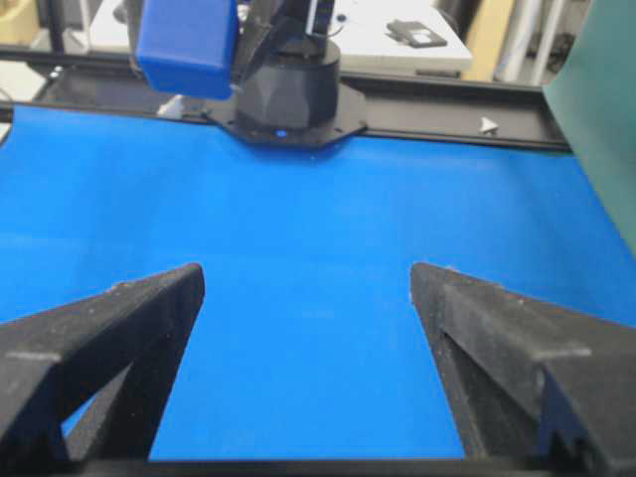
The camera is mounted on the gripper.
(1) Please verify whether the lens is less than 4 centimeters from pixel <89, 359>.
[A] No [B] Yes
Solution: A
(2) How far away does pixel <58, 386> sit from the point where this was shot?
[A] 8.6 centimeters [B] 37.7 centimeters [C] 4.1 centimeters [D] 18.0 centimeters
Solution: A
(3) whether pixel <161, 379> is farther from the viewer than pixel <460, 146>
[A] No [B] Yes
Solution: A
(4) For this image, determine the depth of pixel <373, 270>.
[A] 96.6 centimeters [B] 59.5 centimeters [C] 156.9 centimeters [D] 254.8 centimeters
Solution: B
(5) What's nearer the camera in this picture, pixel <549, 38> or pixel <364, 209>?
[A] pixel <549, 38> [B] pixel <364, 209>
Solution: B
